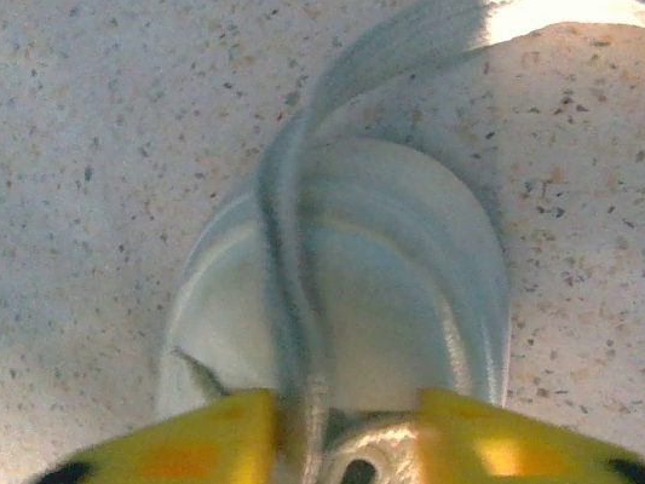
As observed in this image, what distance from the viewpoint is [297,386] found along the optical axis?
0.092m

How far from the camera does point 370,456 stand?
9.6 cm

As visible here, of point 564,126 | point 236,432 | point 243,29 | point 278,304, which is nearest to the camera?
point 236,432

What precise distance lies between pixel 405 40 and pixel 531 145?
0.043m

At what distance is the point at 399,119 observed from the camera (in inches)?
5.21

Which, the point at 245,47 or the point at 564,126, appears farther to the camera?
the point at 245,47

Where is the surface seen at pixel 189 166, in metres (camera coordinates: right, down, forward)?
(-0.044, -0.025, 0.160)

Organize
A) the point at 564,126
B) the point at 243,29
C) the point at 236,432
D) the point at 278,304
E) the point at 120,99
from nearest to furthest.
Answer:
the point at 236,432
the point at 278,304
the point at 564,126
the point at 243,29
the point at 120,99

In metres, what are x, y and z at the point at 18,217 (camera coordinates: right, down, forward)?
(-0.122, -0.010, 0.192)

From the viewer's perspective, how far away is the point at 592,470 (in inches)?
2.35

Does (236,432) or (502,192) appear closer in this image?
(236,432)

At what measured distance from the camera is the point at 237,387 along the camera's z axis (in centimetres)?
10.3

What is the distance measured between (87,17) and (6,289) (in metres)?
0.119

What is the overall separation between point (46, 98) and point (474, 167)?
0.154m

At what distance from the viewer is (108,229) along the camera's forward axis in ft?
0.583

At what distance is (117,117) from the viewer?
0.166 meters

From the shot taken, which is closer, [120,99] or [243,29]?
[243,29]

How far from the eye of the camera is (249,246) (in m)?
0.100

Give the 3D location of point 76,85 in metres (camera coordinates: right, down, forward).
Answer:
(-0.087, -0.056, 0.169)

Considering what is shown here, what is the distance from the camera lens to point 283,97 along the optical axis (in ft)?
0.469

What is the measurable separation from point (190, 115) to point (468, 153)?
0.089 m

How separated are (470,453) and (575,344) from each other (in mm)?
79

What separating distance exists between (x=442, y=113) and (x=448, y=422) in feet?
0.278
